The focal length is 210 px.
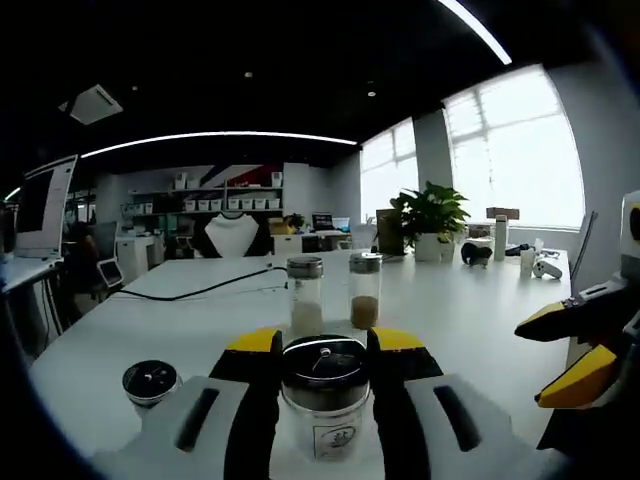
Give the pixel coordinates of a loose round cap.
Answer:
(150,379)

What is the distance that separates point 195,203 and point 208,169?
36.07 inches

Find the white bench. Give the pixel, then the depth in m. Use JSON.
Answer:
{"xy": [470, 320], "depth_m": 0.299}

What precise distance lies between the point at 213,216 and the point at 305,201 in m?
4.189

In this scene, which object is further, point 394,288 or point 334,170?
point 334,170

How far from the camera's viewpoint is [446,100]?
2096mm

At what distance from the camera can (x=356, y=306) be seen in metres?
0.325

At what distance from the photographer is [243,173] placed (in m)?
4.784

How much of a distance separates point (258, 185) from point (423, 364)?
5182 millimetres

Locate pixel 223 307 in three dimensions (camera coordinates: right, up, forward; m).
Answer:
(-0.221, -0.150, 0.395)

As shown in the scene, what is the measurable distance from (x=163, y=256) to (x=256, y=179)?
9.497ft

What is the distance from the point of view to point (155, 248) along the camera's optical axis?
2.837m

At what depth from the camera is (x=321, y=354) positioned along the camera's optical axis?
92mm

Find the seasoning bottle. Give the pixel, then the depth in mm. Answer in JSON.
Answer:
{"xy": [325, 395], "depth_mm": 77}

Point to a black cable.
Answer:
(203, 291)

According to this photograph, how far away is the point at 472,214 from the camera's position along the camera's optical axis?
2.052 meters

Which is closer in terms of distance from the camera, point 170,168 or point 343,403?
point 343,403

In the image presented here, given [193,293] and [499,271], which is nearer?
[193,293]

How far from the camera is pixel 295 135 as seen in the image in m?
3.554

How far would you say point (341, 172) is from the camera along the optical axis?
16.629ft

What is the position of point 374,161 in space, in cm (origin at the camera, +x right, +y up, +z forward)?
(93.8, 149.3, 385.5)
